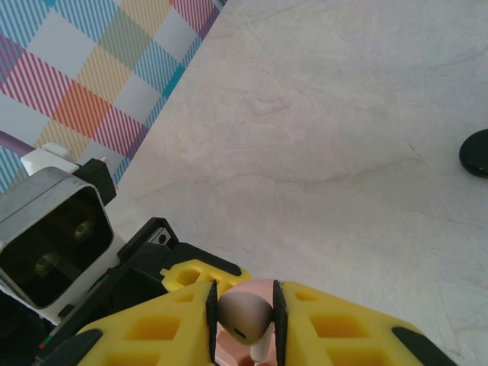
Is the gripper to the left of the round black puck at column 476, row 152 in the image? Yes.
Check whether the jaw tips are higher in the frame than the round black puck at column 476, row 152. No.
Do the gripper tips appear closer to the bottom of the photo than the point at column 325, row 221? Yes.
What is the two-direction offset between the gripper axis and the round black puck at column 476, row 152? 219 mm to the right / 25 mm down.
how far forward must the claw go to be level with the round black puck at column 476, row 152 197 mm.
